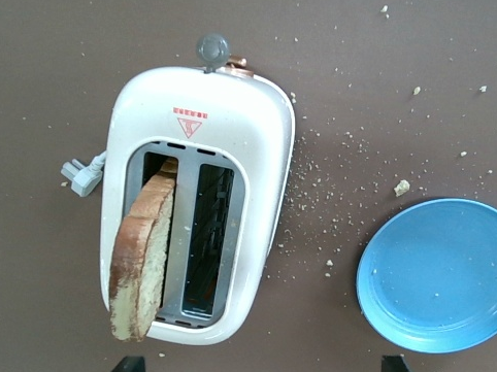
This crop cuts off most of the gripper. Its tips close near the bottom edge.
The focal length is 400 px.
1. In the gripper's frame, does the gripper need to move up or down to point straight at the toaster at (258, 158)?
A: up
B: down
A: up
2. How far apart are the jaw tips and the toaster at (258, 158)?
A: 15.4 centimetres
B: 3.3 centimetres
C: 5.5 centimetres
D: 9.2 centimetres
A: 15.4 centimetres
